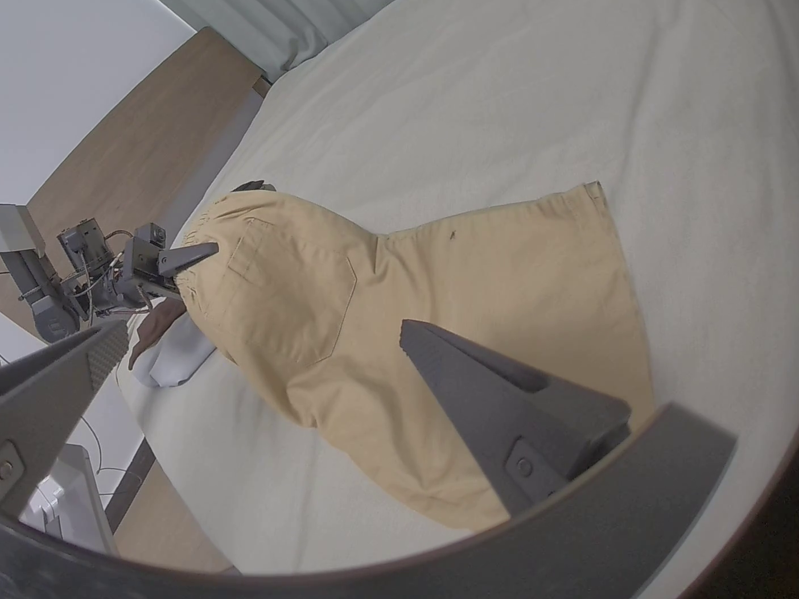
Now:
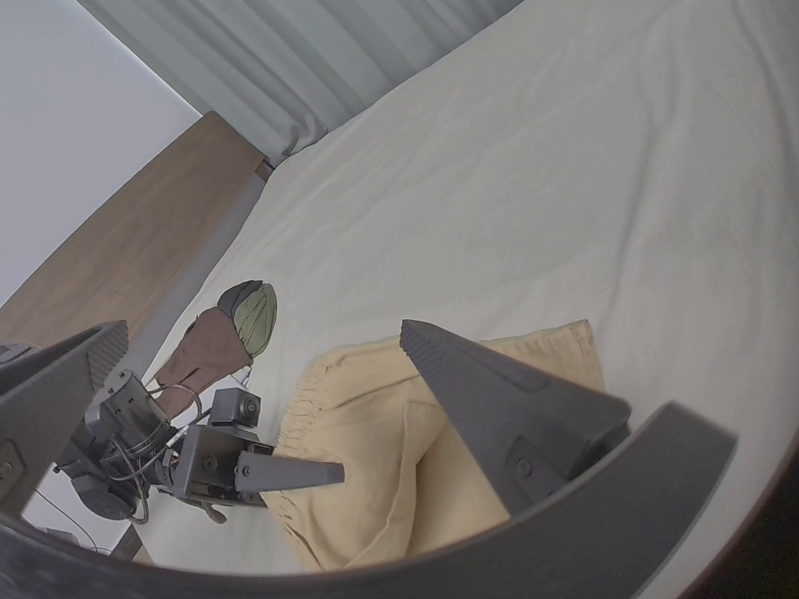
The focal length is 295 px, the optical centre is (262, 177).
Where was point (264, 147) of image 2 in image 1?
[262, 62]
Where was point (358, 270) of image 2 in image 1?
[361, 158]
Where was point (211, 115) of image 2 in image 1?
[207, 30]
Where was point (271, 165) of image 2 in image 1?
[269, 80]
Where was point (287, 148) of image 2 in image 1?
[286, 62]
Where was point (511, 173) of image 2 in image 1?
[516, 61]
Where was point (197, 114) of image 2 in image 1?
[192, 29]
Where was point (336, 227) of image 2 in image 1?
[337, 125]
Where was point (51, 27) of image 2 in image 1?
out of view
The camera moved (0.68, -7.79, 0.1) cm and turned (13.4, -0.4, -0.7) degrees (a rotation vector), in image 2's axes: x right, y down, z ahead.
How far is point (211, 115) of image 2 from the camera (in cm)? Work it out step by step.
In image 1: (207, 30)
Lens distortion: too large to triangulate
Depth ≈ 153.2 cm
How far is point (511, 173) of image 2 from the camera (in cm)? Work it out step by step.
In image 1: (516, 61)
Lens distortion: too large to triangulate
Depth ≈ 35.9 cm
